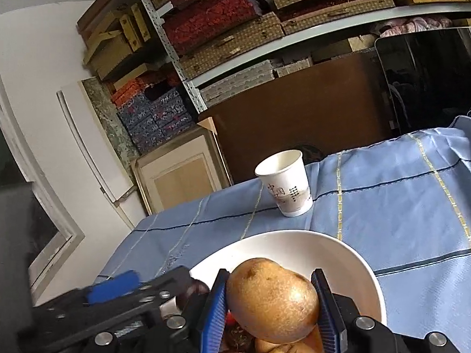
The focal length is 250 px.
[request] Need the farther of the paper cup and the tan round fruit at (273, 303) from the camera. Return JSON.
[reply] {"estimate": "paper cup"}
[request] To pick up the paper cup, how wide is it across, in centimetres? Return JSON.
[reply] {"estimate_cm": 6.0}
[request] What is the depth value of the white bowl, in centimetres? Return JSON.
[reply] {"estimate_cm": 28.1}
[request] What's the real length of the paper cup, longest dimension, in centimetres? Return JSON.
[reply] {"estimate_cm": 10.2}
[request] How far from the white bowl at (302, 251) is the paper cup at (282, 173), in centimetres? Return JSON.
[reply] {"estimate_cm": 11.4}
